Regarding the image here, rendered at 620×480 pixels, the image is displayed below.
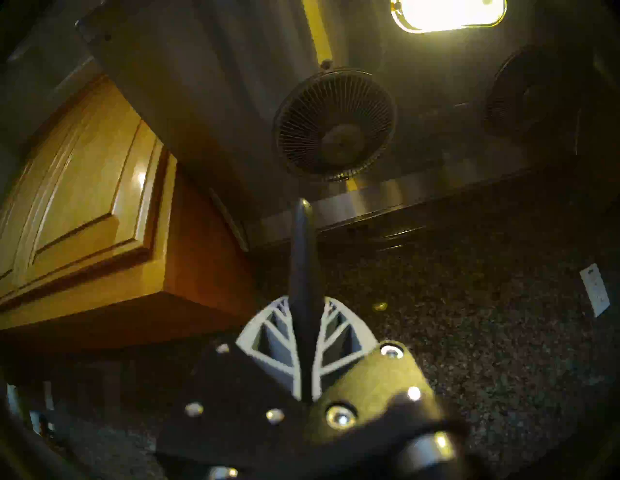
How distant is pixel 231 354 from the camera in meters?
0.075

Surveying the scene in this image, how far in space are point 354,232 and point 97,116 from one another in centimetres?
79.1

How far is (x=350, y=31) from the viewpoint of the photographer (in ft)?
0.823

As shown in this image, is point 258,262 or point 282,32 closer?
point 282,32

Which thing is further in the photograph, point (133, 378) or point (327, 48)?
point (133, 378)

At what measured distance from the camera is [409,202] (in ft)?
1.614

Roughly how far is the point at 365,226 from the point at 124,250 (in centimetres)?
43.6

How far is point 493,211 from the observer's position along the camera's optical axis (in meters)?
0.482

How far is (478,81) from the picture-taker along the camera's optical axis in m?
0.318

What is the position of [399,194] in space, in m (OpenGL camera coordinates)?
(0.199, 0.092, -0.490)

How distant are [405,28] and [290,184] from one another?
304 millimetres

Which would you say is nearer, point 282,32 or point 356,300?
point 282,32

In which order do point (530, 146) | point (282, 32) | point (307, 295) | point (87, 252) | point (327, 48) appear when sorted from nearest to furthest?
point (307, 295) → point (282, 32) → point (327, 48) → point (87, 252) → point (530, 146)

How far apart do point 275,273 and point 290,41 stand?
1.426ft

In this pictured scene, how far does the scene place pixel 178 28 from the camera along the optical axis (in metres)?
0.212

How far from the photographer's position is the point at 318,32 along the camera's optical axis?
0.247 m

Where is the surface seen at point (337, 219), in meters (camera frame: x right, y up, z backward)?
(0.067, 0.041, -0.510)

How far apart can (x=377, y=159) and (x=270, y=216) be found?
25.3cm

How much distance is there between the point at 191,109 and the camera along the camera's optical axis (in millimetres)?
299

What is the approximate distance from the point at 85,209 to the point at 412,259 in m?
0.629

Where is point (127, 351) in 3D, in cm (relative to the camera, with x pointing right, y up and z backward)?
(-46.8, -29.8, -54.2)

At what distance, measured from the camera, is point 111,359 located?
541 mm

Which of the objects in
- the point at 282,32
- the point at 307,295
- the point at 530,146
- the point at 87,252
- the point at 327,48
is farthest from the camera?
the point at 530,146
